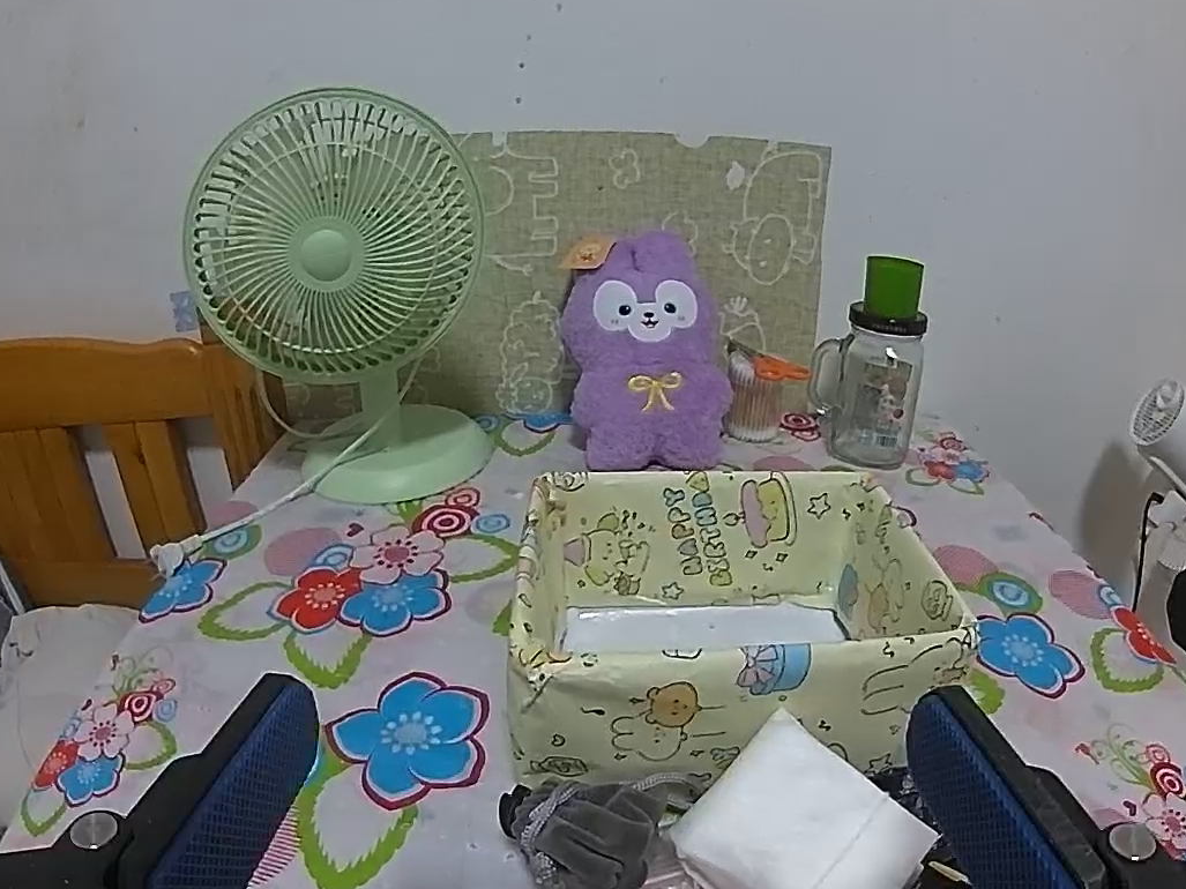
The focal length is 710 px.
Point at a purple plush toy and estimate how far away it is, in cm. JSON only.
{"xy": [654, 352], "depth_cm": 58.9}
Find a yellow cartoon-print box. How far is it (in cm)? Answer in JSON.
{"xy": [659, 696], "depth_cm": 25.8}
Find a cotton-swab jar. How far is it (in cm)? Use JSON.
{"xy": [756, 403], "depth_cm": 65.5}
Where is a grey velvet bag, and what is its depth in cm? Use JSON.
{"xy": [588, 831], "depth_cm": 23.3}
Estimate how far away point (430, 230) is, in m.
0.446
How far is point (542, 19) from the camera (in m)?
0.557
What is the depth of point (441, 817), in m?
0.294
